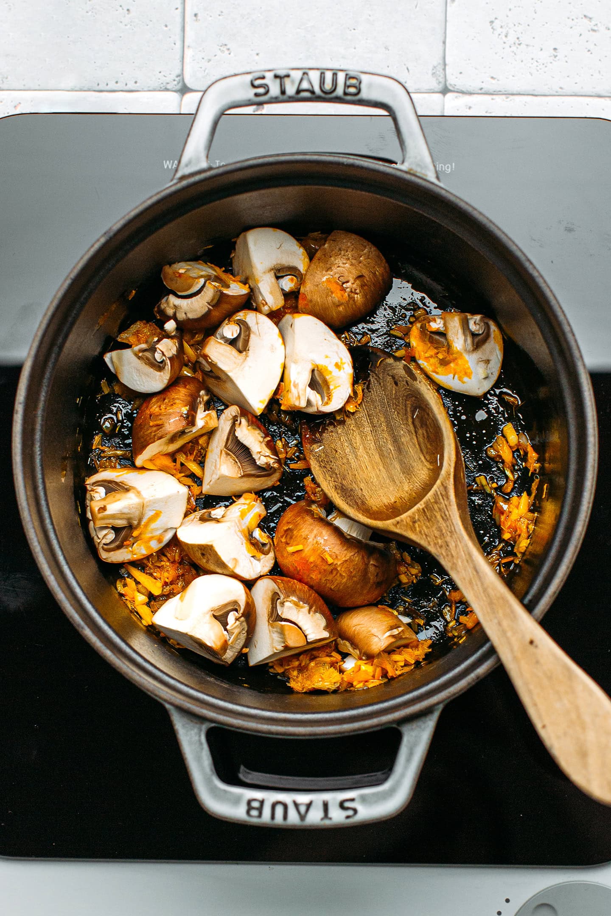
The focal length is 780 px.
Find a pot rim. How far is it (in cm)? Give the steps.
Location: (141, 231)
Opposite edges: (31, 547), (562, 313)
Apparent span = sqrt((562 - 31)^2 + (547 - 313)^2) = 580 px
True span ≈ 22.8 cm
Distance from the camera = focal length * true span / apparent span = 780 * 22.8 / 580 = 30.7 cm
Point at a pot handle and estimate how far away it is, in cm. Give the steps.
Location: (304, 802)
Opposite edges: (191, 780), (414, 785)
Apparent span = sqrt((414 - 191)^2 + (785 - 780)^2) = 223 px
True span ≈ 8.3 cm
Distance from the camera = focal length * true span / apparent span = 780 * 8.3 / 223 = 29.0 cm
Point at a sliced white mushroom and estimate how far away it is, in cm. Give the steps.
Location: (244, 361)
Opposite edges: (241, 406), (247, 311)
Apparent span = sqrt((247 - 241)^2 + (406 - 311)^2) = 95 px
True span ≈ 4.3 cm
Distance from the camera = focal length * true span / apparent span = 780 * 4.3 / 95 = 35.3 cm
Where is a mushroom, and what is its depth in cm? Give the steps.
Location: (332, 558)
Opposite edges: (278, 524), (385, 591)
Apparent span = sqrt((385 - 278)^2 + (591 - 524)^2) = 126 px
True span ≈ 5.6 cm
Distance from the camera = focal length * true span / apparent span = 780 * 5.6 / 126 = 34.7 cm
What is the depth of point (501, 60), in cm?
39.6
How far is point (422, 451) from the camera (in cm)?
34.5
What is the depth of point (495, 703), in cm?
35.6
